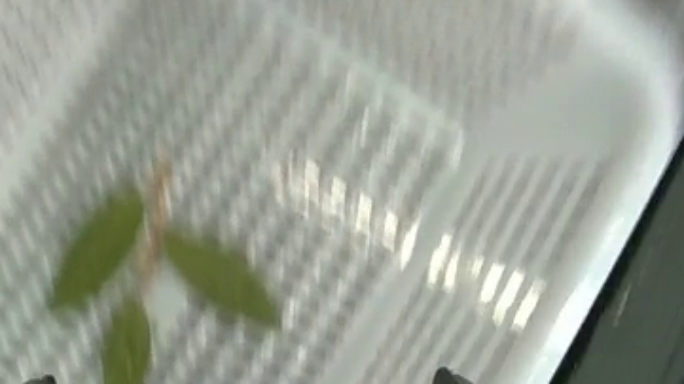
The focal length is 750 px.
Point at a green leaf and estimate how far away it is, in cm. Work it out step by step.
Location: (213, 269)
Edges: (176, 231), (271, 325)
Span in the image = sqrt((271 - 176)^2 + (325 - 231)^2) = 134 px
Actual span: about 6.5 cm
Depth = focal length * actual span / span in the image = 750 * 6.5 / 134 = 36.4 cm
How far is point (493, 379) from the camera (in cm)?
28.8
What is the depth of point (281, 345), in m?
0.37
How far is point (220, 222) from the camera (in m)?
0.36
